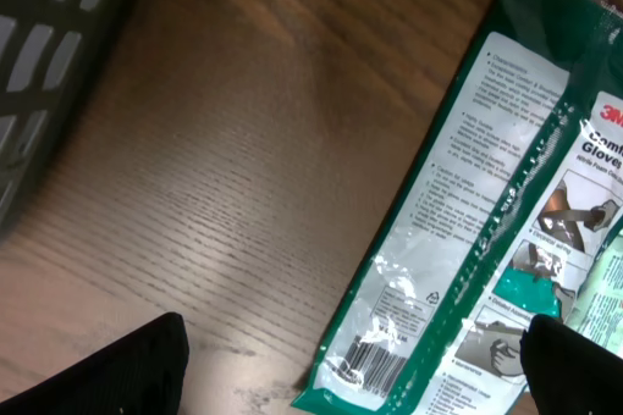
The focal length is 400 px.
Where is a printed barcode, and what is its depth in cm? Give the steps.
Position in the image: (371, 366)
Endpoints: (345, 354), (395, 378)
Size in the image = sqrt((395 - 345)^2 + (378 - 354)^2) = 55 px
Actual size ≈ 3.6 cm
Distance = focal length * actual size / size in the image = 400 * 3.6 / 55 = 26.2 cm
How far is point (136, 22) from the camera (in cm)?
20.7
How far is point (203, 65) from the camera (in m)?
0.215
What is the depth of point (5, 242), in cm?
22.7
